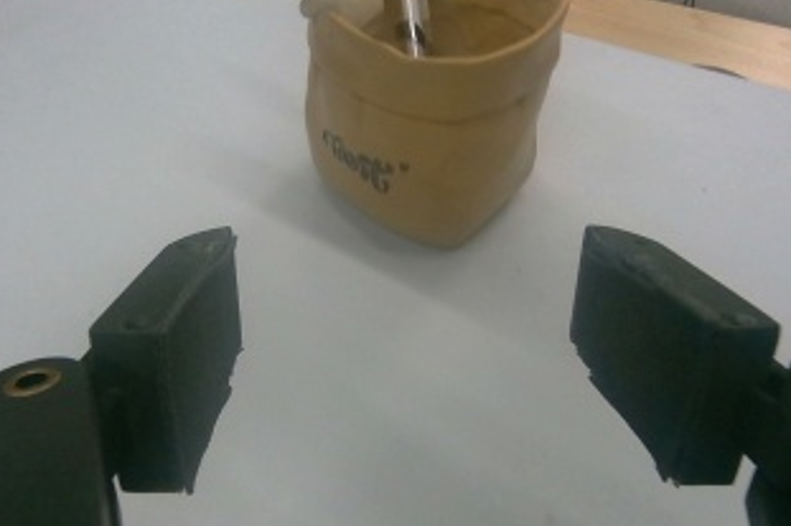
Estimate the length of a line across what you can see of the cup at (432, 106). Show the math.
Real size ≈ 7.9 cm
Opposite edges: (306, 106), (540, 106)
Size in pixels = 540 - 306 = 234 px
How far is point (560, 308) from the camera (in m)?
0.185
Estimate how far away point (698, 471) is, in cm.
7.8
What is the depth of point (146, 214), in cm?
22.1
